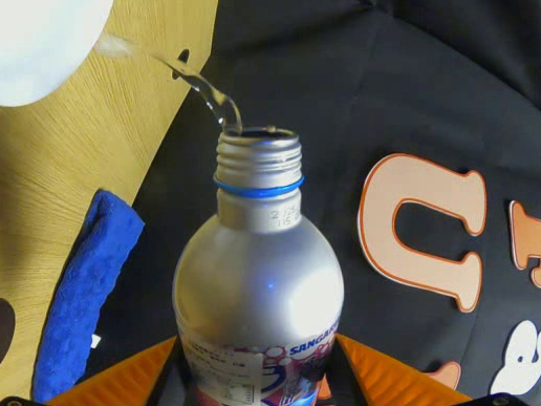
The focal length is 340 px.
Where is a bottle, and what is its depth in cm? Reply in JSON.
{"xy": [258, 289], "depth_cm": 8.5}
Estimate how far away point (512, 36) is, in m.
0.598
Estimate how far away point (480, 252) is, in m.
0.584
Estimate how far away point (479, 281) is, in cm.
56.0
